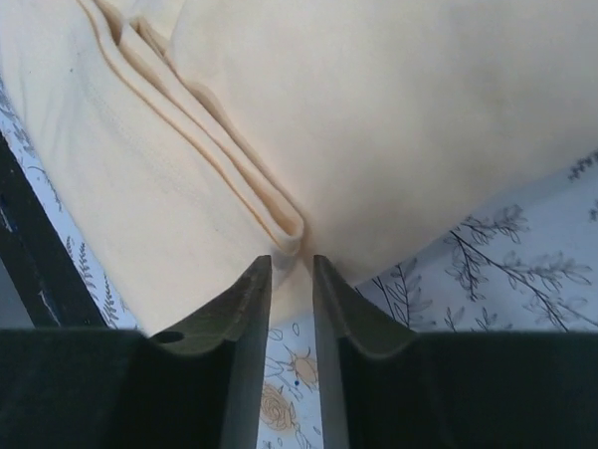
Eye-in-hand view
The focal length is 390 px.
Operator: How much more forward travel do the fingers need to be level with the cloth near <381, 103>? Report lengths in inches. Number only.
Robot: 1.3
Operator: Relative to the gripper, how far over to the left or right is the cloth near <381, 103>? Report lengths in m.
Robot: 0.031 to the right
